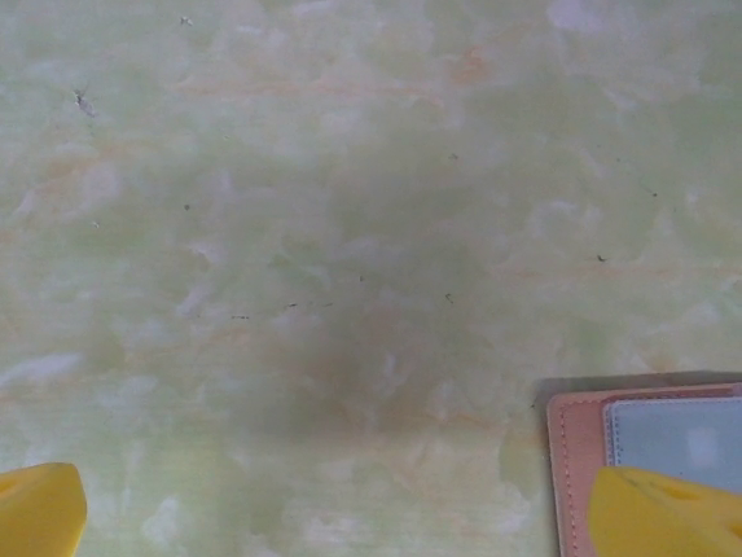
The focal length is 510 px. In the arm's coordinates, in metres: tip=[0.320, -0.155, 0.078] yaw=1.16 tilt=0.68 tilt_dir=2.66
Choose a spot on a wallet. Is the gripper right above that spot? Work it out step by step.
Wallet: pixel (672, 430)
Spot straight below the gripper: (324, 430)
Gap right in the image ~ 0.106 m
Gap up in the image ~ 0.000 m
Image right, in the arm's axes = (cos(yaw), sin(yaw)) = (cos(1.16), sin(1.16)) = (0.399, 0.917)
Image up, in the arm's axes = (-sin(yaw), cos(yaw)) = (-0.917, 0.399)
Move = gap right * image right + gap up * image up = 0.106 * (0.399, 0.917) + 0.000 * (-0.917, 0.399) = (0.042, 0.097) m
Goal = tip + move = (0.320, -0.155) + (0.042, 0.097) = (0.362, -0.058) m
Distance to move = sqrt(0.042**2 + 0.097**2) = 0.106 m
Lined up (within 0.02 m)? 0.106 >= 0.02, so no
